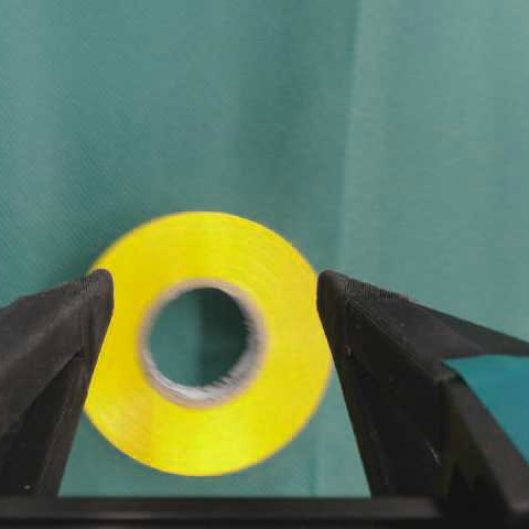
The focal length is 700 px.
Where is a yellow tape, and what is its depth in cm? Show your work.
Position in the image: (177, 434)
Edges: (203, 474), (217, 212)
Size in pixels = √((217 − 203)² + (474 − 212)²) = 262 px
Physical size ≈ 7.5 cm
Depth = focal length × physical size ÷ size in pixels = 700 × 7.5 ÷ 262 = 20.0 cm
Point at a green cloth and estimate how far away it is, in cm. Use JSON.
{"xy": [516, 386], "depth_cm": 8.2}
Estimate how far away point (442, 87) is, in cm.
22.8
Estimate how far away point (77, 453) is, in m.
0.21
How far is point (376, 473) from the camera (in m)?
0.13
